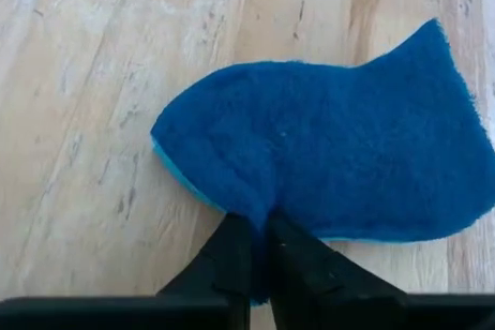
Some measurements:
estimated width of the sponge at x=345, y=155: 5.8 centimetres
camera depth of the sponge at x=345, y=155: 11.0 centimetres
